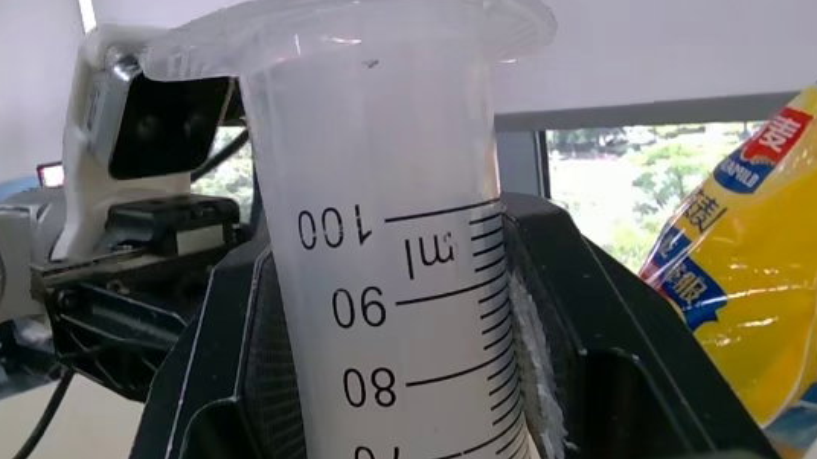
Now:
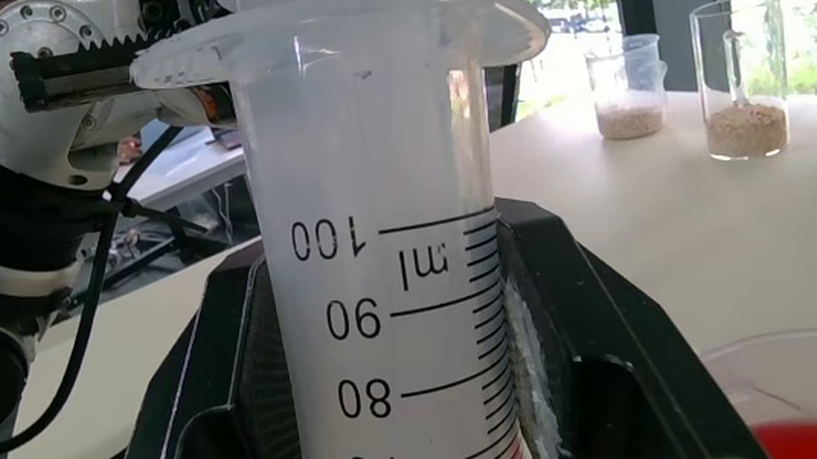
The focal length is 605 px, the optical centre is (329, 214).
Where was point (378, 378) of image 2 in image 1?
moved
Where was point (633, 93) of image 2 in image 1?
hidden
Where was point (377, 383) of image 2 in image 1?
moved
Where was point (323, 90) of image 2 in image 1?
moved
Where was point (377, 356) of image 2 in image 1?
moved
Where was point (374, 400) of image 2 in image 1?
moved
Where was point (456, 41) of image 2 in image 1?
moved
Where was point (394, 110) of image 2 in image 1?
moved
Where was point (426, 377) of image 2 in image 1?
moved
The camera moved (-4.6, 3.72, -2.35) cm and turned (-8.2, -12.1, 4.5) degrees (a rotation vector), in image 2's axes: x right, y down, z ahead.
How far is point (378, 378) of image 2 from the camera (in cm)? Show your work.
In image 1: it moved, so can't triangulate
Depth ~ 7.5 cm
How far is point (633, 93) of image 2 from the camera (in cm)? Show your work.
In image 1: hidden, so can't triangulate
Depth ~ 61.2 cm
